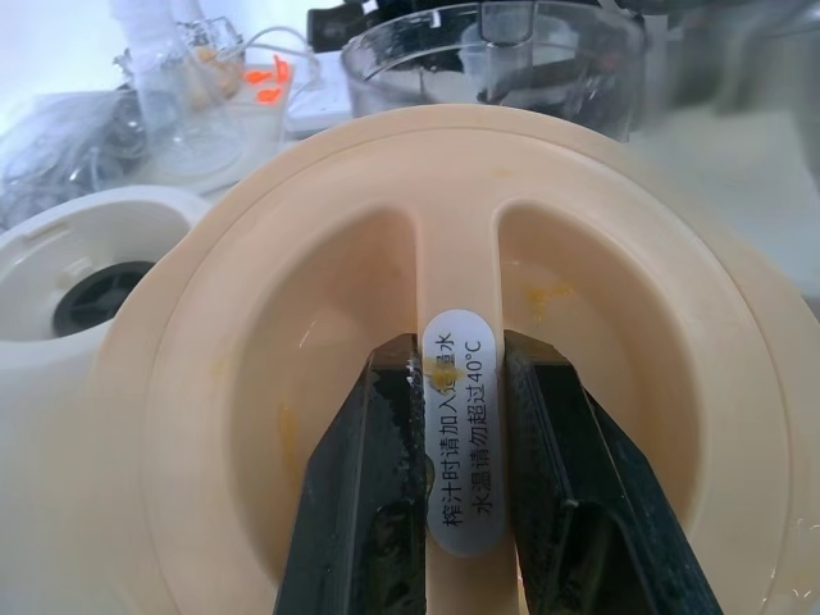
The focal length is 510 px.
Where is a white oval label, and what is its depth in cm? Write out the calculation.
Position in the image: (463, 423)
Edges: (458, 310), (467, 554)
Size in pixels = √((467 − 458)² + (554 − 310)²) = 244 px
Real size ≈ 4.0 cm
Depth = focal length × real size ÷ size in pixels = 510 × 4.0 ÷ 244 = 8.4 cm
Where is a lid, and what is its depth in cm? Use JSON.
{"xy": [516, 218], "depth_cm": 10.8}
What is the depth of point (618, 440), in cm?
6.7
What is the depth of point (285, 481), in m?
0.102
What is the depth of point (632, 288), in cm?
10.5
